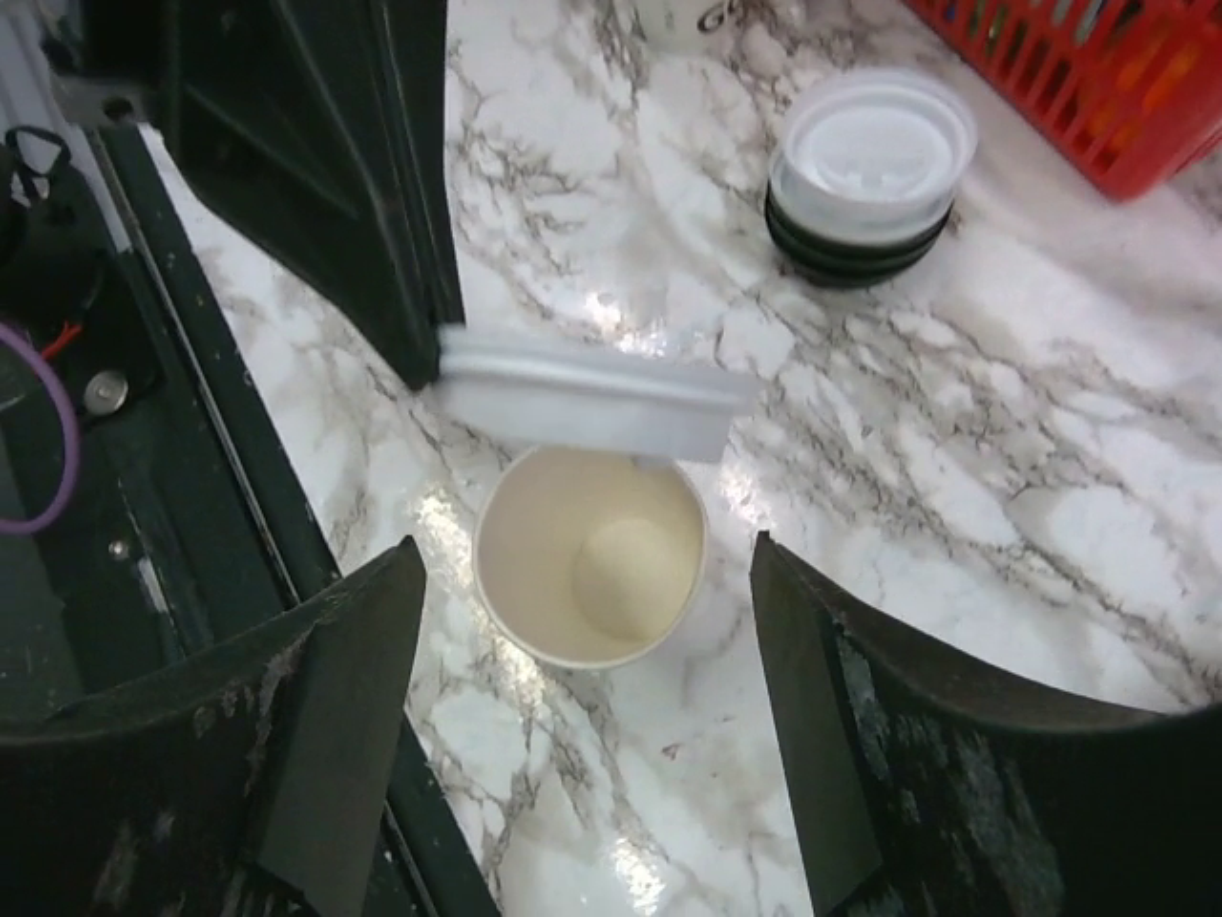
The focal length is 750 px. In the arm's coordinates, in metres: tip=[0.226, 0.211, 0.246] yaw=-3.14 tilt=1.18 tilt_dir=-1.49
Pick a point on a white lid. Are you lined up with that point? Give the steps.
White lid: at (527, 390)
Where the gripper would land if lowered straight down: (686, 642)
Offset right in the image ≈ -0.011 m
Offset up in the image ≈ 0.035 m
Image right, in the arm's axes = (cos(yaw), sin(yaw)) = (cos(-3.14), sin(-3.14)) = (-1.000, -0.002)
Image up, in the arm's axes = (-sin(yaw), cos(yaw)) = (0.002, -1.000)
Move = offset right × image right + offset up × image up = -0.011 × (-1.000, -0.002) + 0.035 × (0.002, -1.000) = (0.011, -0.035) m
Goal = tip + move = (0.226, 0.211) + (0.011, -0.035) = (0.237, 0.176) m
Distance to move = √(0.011² + (-0.035)²) = 0.037 m
Lined up (within 0.02 m)? 0.037 ≥ 0.02, so no
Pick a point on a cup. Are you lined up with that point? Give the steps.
Cup: at (684, 27)
Where the gripper would land if lowered straight down: (686, 642)
Offset right in the image ≈ 0.013 m
Offset up in the image ≈ 0.371 m
Image right, in the arm's axes = (cos(yaw), sin(yaw)) = (cos(-3.14), sin(-3.14)) = (-1.000, -0.002)
Image up, in the arm's axes = (-sin(yaw), cos(yaw)) = (0.002, -1.000)
Move = offset right × image right + offset up × image up = 0.013 × (-1.000, -0.002) + 0.371 × (0.002, -1.000) = (-0.012, -0.371) m
Goal = tip + move = (0.226, 0.211) + (-0.012, -0.371) = (0.214, -0.160) m
Distance to move = √((-0.012)² + (-0.371)²) = 0.371 m
Lined up (within 0.02 m)? 0.371 ≥ 0.02, so no
